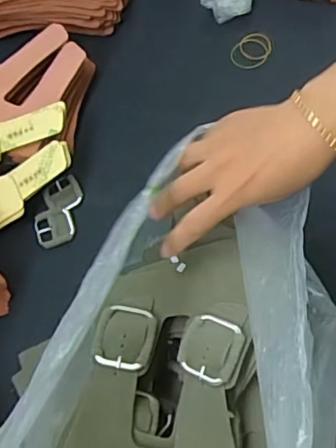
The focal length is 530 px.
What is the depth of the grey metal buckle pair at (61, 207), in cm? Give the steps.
Edge pixels: (66, 174), (49, 249)
Physical span ≈ 9.3 cm
Span in the image = √((66 − 49)² + (249 − 174)²) = 77 px
Depth = focal length × physical span / span in the image = 530 × 9.3 / 77 = 64.0 cm
